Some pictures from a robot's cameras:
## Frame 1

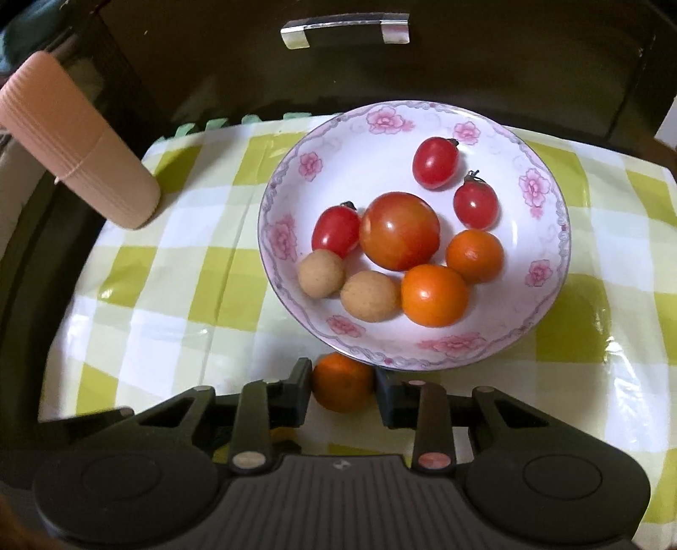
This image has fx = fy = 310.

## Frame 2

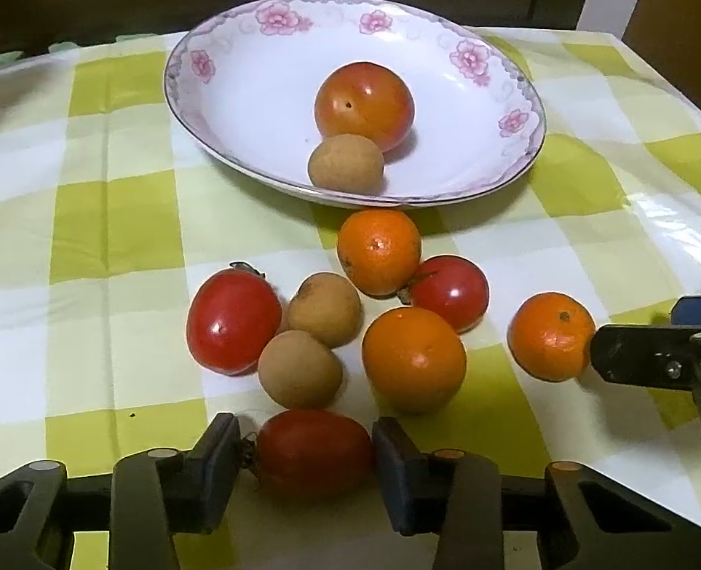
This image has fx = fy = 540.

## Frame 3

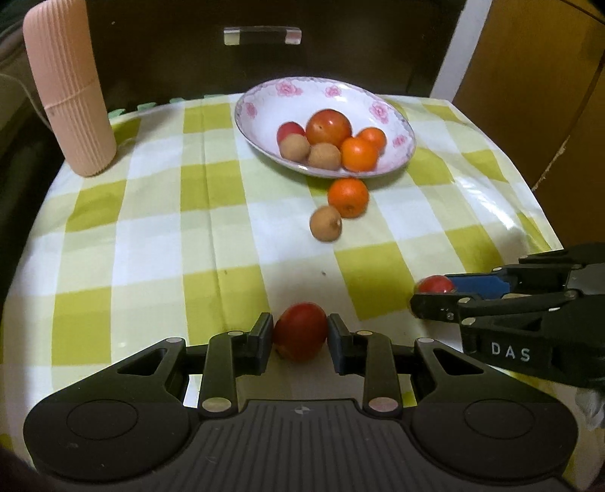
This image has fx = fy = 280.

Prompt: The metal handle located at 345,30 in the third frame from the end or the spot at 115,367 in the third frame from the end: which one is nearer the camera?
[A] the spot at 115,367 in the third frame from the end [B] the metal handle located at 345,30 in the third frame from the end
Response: B

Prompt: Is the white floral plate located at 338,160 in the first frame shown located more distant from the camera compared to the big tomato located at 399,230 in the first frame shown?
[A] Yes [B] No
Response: A

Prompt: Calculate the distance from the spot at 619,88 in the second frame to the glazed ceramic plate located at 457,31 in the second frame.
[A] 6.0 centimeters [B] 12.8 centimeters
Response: B

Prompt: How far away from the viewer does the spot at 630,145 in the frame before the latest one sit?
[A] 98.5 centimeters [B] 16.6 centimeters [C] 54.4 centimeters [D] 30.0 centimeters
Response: D

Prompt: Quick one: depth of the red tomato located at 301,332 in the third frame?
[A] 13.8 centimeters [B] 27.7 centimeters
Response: A

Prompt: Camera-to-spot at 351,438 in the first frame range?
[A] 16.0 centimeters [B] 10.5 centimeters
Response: A

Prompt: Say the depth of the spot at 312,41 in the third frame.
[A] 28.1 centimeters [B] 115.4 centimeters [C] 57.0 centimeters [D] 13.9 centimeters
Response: A

